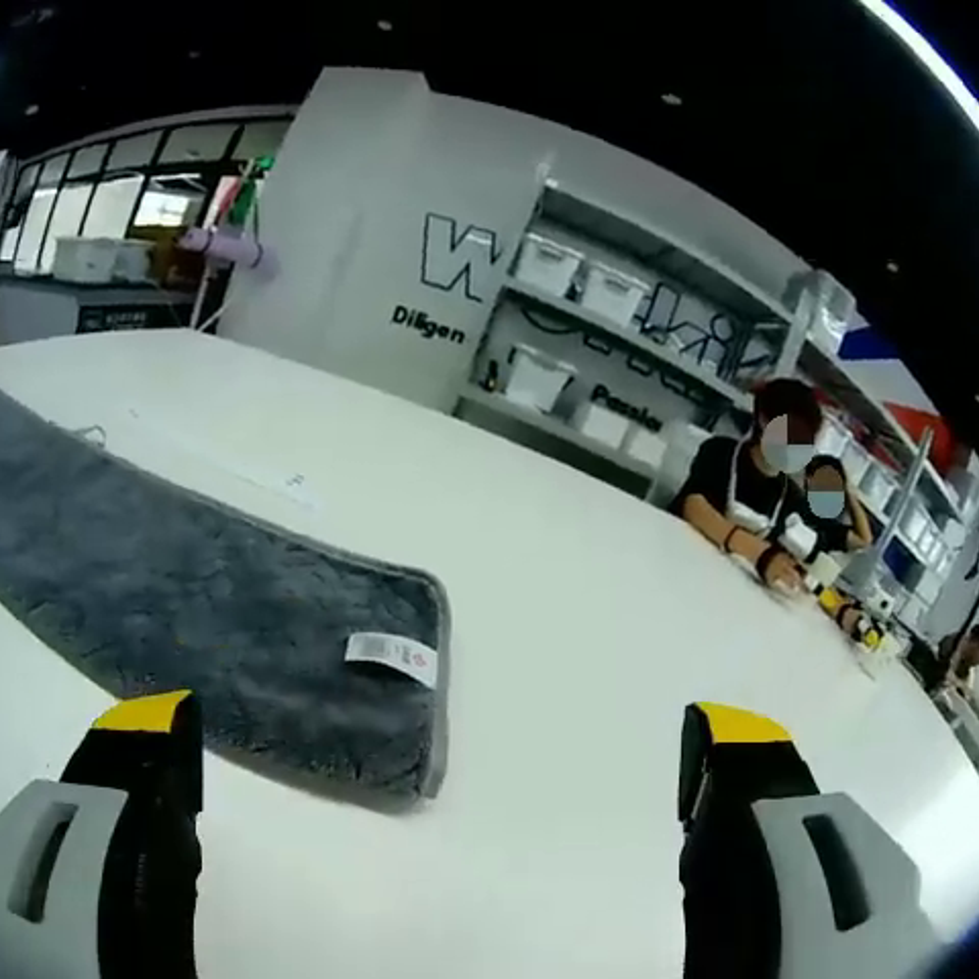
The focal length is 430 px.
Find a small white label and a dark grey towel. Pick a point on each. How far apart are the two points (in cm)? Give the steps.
Small white label: pixel (404, 653), depth ~ 22.1 cm
Dark grey towel: pixel (160, 590), depth ~ 20.3 cm
Offset across the image ~ 14.0 cm
Depth offset = 22.1 - 20.3 = 1.8 cm
Distance = sqrt(offset across the image**2 + depth offset**2) = sqrt(14.0**2 + 1.8**2) = 14.1 cm
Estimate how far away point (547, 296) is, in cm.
171.6
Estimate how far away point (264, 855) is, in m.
0.115
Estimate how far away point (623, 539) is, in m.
0.604
